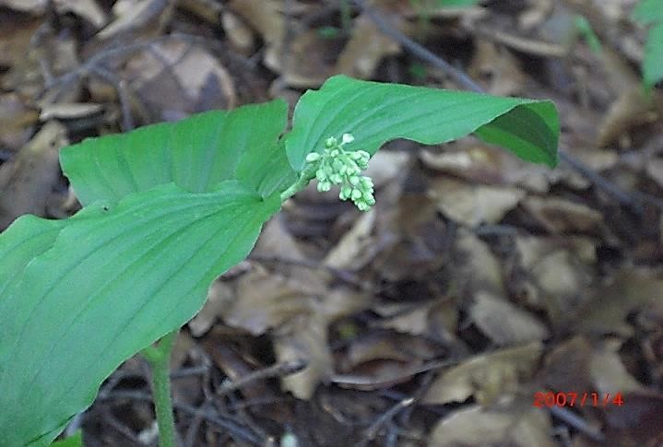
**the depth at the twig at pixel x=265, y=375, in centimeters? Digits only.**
61.2

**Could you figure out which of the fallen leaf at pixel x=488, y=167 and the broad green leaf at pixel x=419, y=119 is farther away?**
fallen leaf

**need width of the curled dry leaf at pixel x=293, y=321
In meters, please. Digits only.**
0.042

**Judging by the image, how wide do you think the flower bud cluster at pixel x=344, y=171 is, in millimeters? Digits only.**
24

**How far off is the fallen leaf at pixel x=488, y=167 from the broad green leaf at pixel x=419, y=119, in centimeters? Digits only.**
30.8

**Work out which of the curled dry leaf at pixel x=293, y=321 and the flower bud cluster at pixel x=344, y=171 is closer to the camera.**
flower bud cluster

